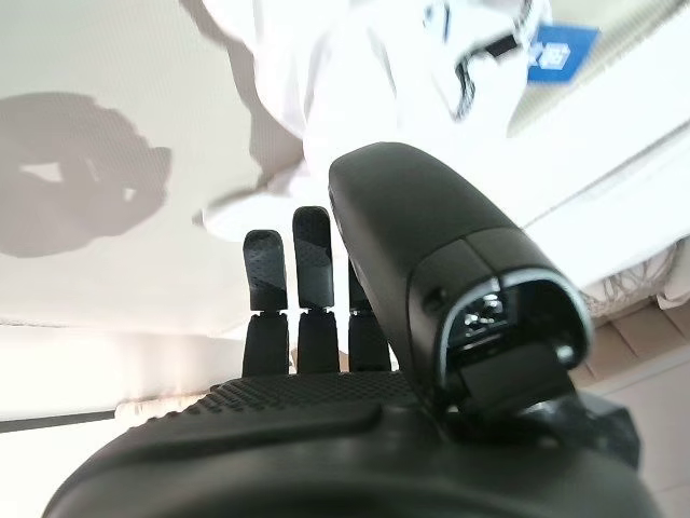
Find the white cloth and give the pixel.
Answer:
(367, 65)

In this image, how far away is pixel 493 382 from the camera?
5.2 cm

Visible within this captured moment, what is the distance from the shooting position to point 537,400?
50 mm

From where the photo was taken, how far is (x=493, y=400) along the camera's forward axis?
50 millimetres

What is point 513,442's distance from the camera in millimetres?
50
